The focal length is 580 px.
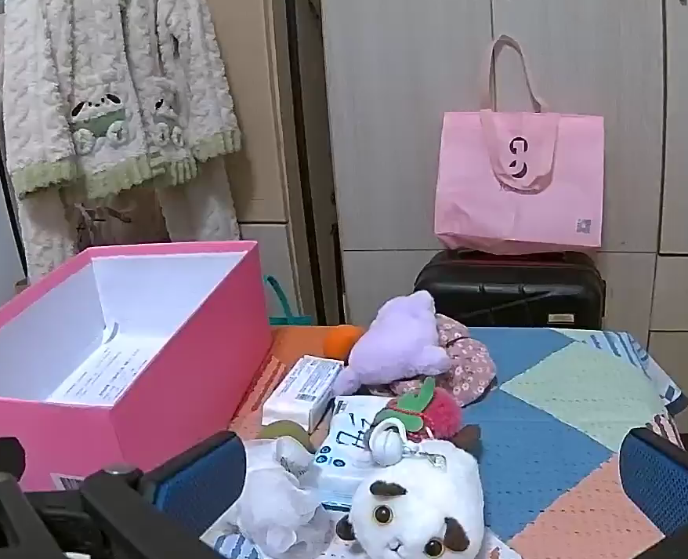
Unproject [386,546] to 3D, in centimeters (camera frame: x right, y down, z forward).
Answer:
(1.9, 13.5, 27.6)

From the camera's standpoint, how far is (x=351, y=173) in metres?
1.235

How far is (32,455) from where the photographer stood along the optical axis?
1.059ft

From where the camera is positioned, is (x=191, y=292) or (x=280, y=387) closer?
(x=280, y=387)

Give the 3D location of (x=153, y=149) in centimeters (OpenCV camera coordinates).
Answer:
(-39.4, -26.4, 113.4)

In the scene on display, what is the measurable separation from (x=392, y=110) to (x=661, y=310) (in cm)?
72.5

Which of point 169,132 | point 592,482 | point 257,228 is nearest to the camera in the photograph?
point 592,482

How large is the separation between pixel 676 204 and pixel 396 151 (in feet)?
1.956

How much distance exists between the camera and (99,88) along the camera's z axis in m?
1.007

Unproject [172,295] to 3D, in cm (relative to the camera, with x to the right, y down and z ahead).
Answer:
(-17.7, 1.5, 58.6)

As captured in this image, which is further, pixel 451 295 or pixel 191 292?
pixel 451 295

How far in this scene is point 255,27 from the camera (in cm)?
127.4

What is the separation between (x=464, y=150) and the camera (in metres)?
1.067

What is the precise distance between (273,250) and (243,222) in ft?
0.355

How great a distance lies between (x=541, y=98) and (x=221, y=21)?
766mm

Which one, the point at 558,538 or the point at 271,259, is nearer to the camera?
the point at 558,538

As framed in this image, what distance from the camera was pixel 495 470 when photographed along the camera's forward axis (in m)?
0.375

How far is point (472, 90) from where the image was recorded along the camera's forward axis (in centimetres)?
110.0

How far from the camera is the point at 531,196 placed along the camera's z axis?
3.333ft

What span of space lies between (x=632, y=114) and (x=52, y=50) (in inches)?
43.73

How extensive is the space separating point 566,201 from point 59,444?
0.918 meters

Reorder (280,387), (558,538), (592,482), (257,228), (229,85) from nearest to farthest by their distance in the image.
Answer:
(558,538) < (592,482) < (280,387) < (229,85) < (257,228)

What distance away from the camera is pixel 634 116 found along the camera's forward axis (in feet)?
3.355
